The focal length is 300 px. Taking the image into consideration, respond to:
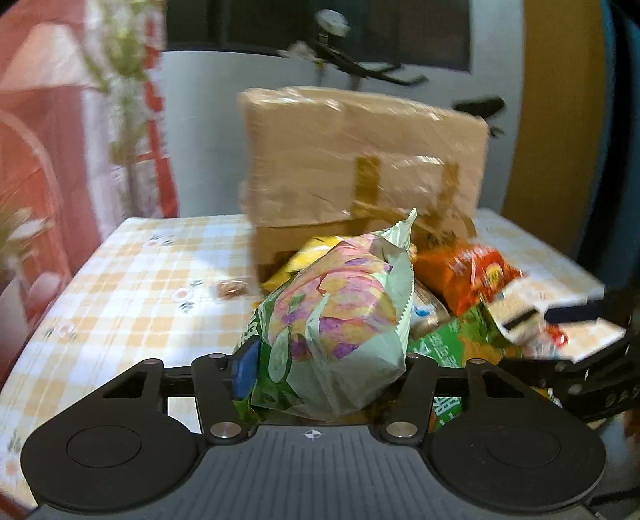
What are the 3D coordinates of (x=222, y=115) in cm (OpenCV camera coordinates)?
(-40.6, -70.4, 117.1)

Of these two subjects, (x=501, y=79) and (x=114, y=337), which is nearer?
(x=114, y=337)

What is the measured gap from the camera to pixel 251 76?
1.206 metres

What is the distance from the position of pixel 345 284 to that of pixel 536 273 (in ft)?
1.531

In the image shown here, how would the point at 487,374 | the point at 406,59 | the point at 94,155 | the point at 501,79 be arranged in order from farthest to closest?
the point at 406,59, the point at 501,79, the point at 94,155, the point at 487,374

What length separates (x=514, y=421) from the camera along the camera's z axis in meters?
0.053

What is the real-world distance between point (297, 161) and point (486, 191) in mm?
1361

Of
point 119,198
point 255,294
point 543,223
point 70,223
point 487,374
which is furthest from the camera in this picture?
point 543,223

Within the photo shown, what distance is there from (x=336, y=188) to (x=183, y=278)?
0.227m

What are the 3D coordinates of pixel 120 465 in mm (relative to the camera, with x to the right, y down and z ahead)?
(-38, 39, 41)

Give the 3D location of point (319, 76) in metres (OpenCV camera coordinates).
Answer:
(0.044, -1.206, 1.563)

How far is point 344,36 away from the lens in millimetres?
1437

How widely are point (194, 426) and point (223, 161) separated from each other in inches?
50.91

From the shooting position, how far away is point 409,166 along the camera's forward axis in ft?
1.002

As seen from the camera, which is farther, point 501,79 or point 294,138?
point 501,79

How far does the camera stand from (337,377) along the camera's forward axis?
3.66 inches

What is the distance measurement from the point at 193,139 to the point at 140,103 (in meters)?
0.547

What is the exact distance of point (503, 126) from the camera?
1.081 meters

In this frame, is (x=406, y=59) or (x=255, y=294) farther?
(x=406, y=59)

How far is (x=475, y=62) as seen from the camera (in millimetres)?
1030

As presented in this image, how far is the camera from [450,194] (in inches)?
13.04

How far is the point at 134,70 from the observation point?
50.0 cm

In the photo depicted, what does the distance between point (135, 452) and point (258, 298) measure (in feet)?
0.964
